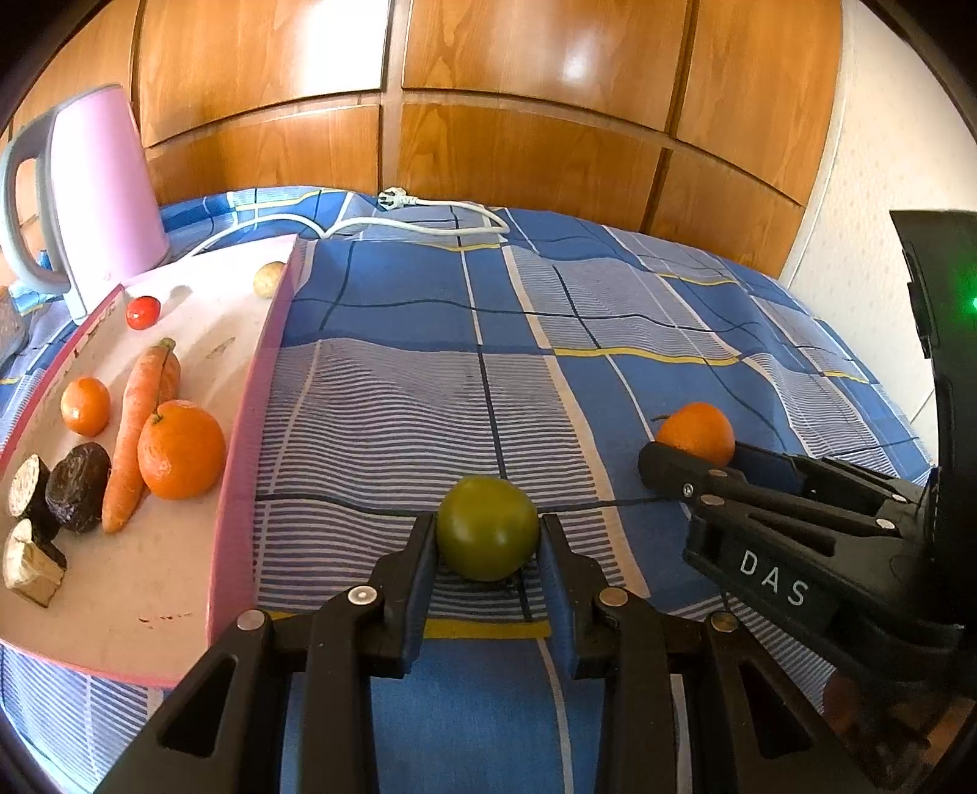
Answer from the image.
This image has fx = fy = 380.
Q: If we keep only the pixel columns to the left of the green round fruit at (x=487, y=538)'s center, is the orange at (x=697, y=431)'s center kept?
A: no
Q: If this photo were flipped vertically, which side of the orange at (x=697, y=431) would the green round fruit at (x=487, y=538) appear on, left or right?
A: left
